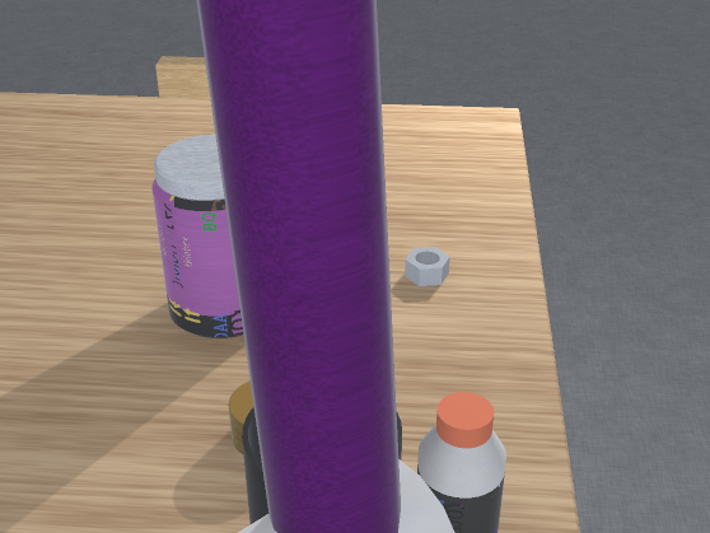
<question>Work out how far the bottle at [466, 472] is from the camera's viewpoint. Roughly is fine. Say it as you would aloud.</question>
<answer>fifty centimetres</answer>
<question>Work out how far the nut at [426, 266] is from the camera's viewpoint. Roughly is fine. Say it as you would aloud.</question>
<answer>seventy-eight centimetres</answer>
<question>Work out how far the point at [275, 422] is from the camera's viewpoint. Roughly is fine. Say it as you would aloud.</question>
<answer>twenty-eight centimetres</answer>
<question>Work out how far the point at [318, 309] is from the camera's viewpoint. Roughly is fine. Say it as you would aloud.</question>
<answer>twenty-six centimetres</answer>
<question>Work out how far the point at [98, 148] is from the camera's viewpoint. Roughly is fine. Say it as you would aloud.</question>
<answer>one hundred centimetres</answer>
